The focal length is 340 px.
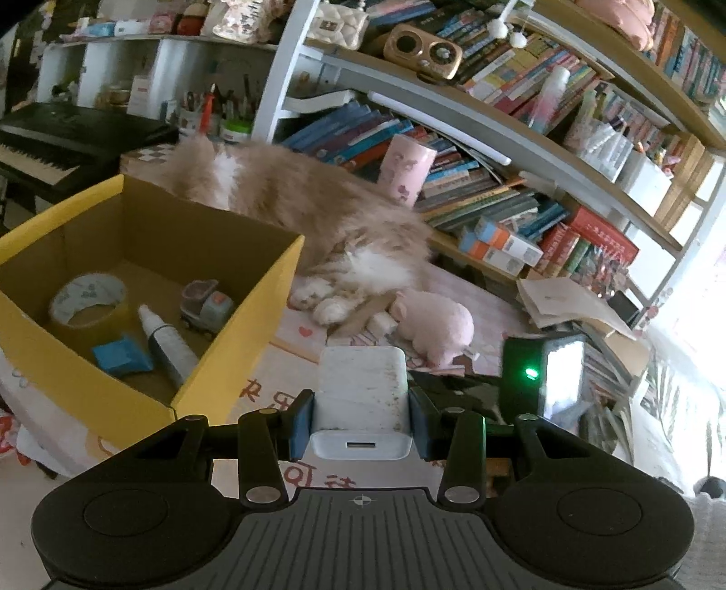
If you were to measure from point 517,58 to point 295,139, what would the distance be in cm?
51.1

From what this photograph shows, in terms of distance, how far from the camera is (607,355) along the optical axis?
19.18 inches

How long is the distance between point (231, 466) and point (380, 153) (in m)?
0.64

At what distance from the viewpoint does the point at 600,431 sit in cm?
41.4

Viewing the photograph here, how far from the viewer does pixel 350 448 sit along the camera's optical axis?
120 mm

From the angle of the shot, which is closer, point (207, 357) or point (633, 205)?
point (207, 357)

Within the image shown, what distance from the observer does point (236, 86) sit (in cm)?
74.7

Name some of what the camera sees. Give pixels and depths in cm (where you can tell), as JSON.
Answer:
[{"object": "charger", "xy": [360, 403], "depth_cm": 12.4}, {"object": "yellow box", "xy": [236, 335]}]

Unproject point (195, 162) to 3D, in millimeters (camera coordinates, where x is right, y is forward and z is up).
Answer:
(-226, 381, 202)

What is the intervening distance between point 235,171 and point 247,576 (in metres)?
0.47

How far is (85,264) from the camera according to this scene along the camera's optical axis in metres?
0.28

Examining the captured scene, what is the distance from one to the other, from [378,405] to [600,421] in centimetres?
50.4

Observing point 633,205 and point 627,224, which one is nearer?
point 633,205

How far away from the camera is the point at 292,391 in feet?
1.05

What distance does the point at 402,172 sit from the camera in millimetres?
591

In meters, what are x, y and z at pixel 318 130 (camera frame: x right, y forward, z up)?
(-0.100, 0.655, 0.400)

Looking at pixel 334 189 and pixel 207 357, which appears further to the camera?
pixel 334 189

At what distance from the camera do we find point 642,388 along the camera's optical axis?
44.4 cm
